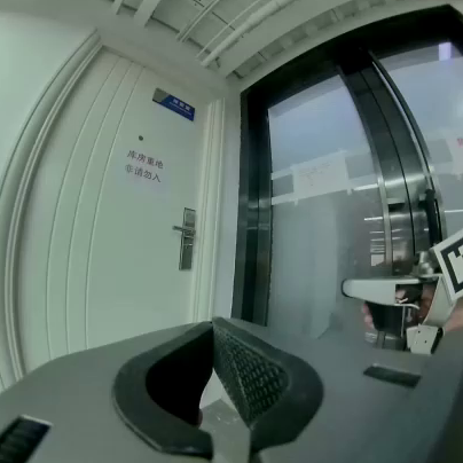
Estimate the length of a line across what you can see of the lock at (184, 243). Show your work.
Physical size ≈ 34.4 cm
Edges: (184, 208), (184, 269)
Size in pixels = 269 - 208 = 61 px
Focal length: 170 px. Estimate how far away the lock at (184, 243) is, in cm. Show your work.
Distance = focal length × physical size / size in pixels = 170 × 34.4 / 61 = 95.9 cm
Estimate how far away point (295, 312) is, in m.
0.919
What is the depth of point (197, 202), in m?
1.018
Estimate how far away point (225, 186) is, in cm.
114.0
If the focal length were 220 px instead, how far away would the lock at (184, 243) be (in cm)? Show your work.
Distance = focal length × physical size / size in pixels = 220 × 34.4 / 61 = 124.1 cm
